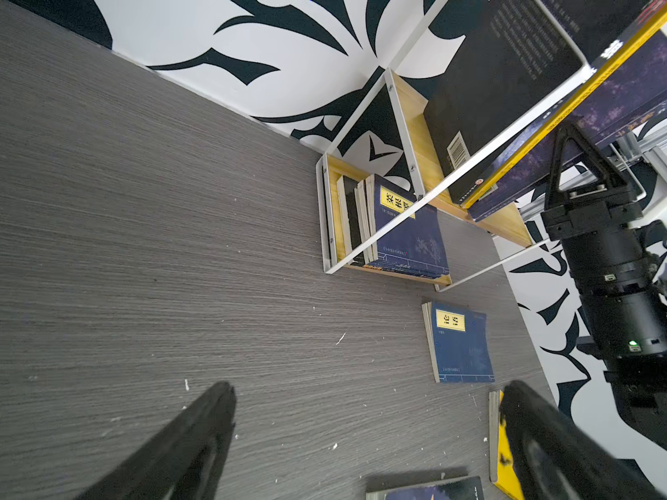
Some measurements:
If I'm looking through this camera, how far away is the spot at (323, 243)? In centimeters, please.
I'd say 45.0 centimeters.

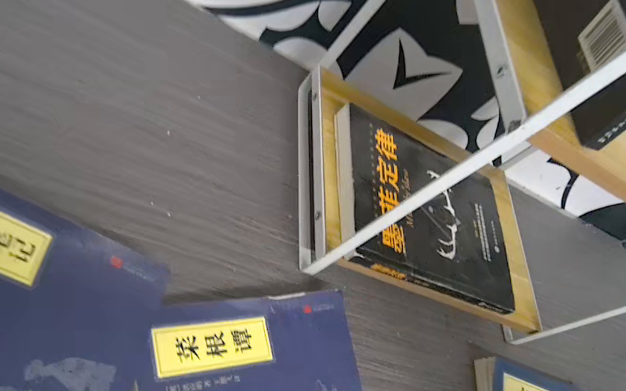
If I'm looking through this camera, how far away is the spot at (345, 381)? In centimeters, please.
I'd say 37.6 centimeters.

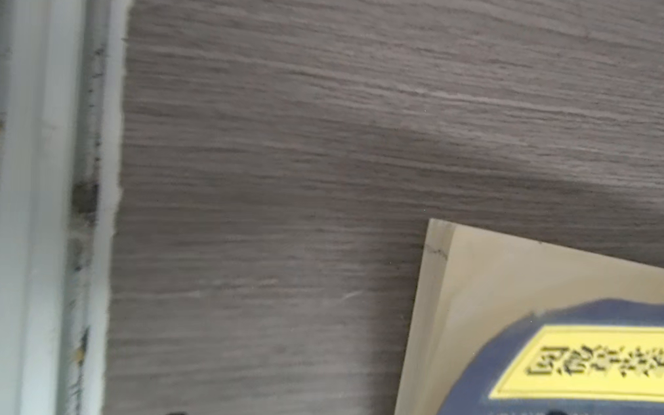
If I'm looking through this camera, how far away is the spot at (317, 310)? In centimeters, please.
I'd say 14.3 centimeters.

